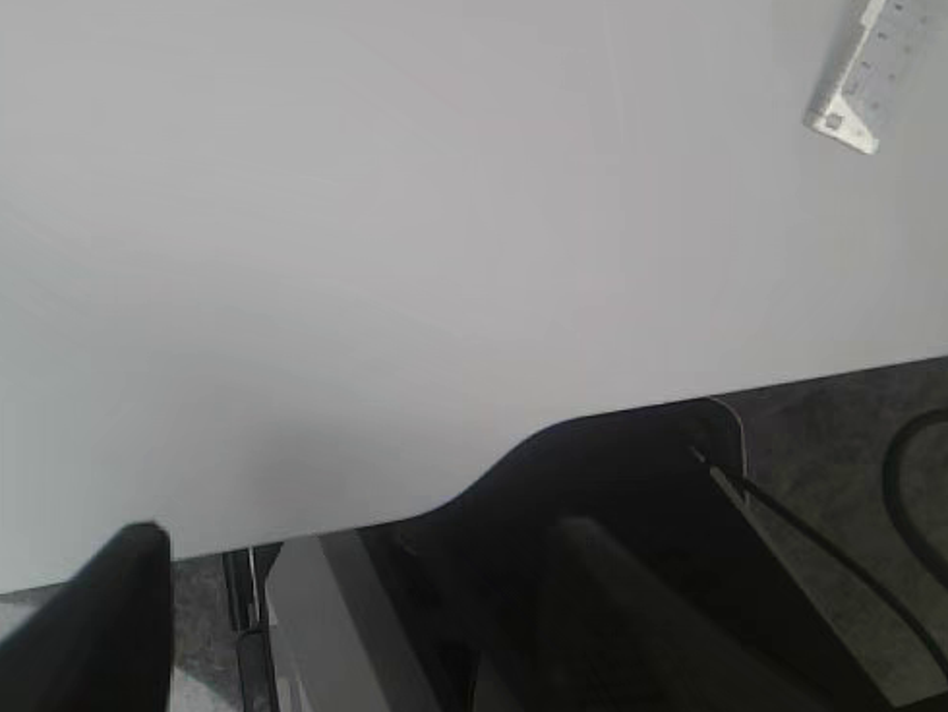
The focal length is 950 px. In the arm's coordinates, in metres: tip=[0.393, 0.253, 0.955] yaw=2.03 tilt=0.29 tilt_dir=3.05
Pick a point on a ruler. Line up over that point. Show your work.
Ruler: at (885, 53)
Spot straight below the gripper: (257, 365)
Offset right in the image ≈ 0.215 m
Offset up in the image ≈ 0.105 m
Image right, in the arm's axes = (cos(yaw), sin(yaw)) = (cos(2.03), sin(2.03)) = (-0.443, 0.896)
Image up, in the arm's axes = (-sin(yaw), cos(yaw)) = (-0.896, -0.443)
Move = offset right × image right + offset up × image up = 0.215 × (-0.443, 0.896) + 0.105 × (-0.896, -0.443) = (-0.189, 0.146) m
Target = tip + move = (0.393, 0.253) + (-0.189, 0.146) = (0.204, 0.399) m
Distance to move = √((-0.189)² + 0.146²) = 0.239 m
Lined up already (within 0.02 m)? 0.239 ≥ 0.02, so no
